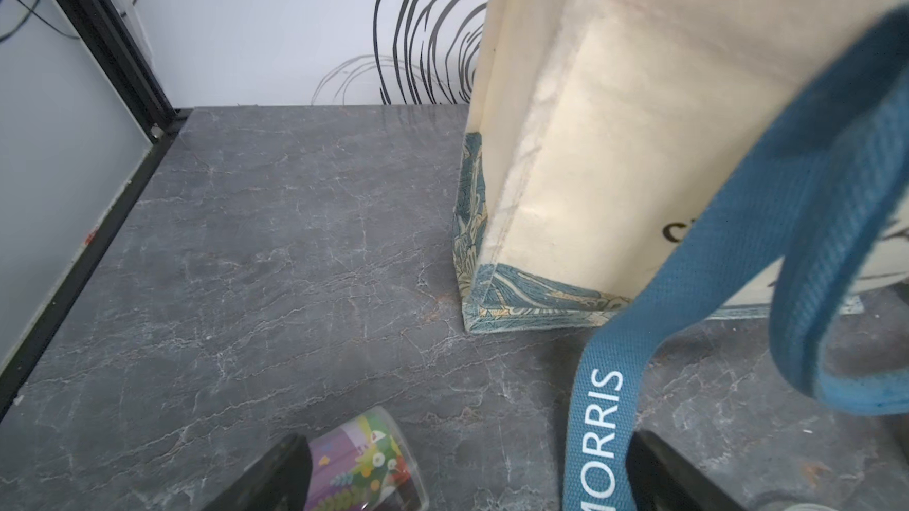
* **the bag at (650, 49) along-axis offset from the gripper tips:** 51 millimetres
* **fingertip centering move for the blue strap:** right 93 millimetres, up 72 millimetres
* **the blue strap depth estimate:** 82 millimetres
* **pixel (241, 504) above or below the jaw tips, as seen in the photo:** below
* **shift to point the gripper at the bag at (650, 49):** right 53 millimetres, up 92 millimetres
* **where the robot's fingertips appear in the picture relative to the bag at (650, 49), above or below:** below
